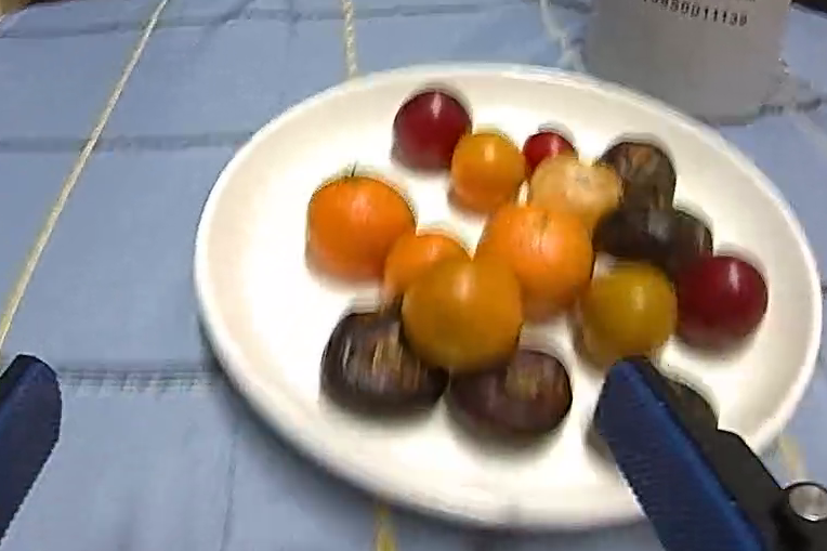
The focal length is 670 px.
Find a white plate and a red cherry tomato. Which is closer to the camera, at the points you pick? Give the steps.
White plate: at (270, 313), depth ~ 25.2 cm
Red cherry tomato: at (432, 122), depth ~ 31.5 cm
Depths: 25.2 < 31.5
Closer to the camera: white plate
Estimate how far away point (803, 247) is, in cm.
22.9
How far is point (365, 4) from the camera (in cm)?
52.3
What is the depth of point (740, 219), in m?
0.268
